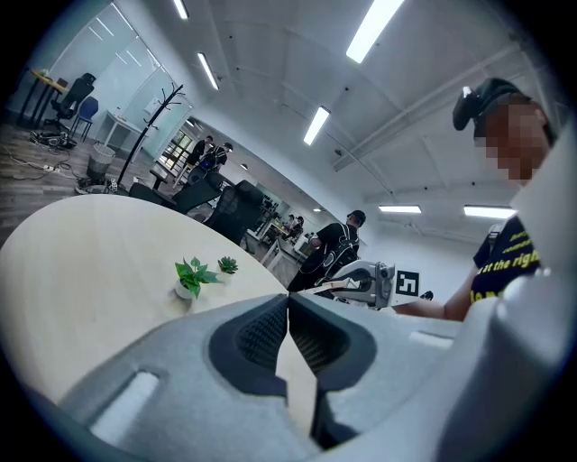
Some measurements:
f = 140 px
Operator: More than 2 m between the camera and the spot at <241, 161>? True or false?
Robot: true
Operator: Determine the additional camera distance of the spot at <226, 133> over the spot at <211, 262>. Report lengths in m. Answer in a sentence.
Robot: Relative to the camera, the spot at <226, 133> is deeper than the spot at <211, 262> by 3.05 m.
Operator: Estimate the camera's range to the spot at <361, 113>. Report lengths in m. Answer in a sentence.
Robot: In camera coordinates, the spot at <361, 113> has a depth of 2.00 m.
Operator: For this image, determine the depth of the spot at <395, 232>. Report lengths in m. Answer in a sentence.
Robot: The picture puts the spot at <395, 232> at a depth of 3.85 m.
Operator: Report the depth value at the spot at <399, 285>. Report lengths in m. Answer in a sentence.
Robot: The camera sees the spot at <399, 285> at a depth of 0.22 m.
Operator: How far off is the spot at <181, 151> from whoever took this picture in m? Answer in a sentence.
Robot: The scene depth at the spot at <181, 151> is 3.79 m.
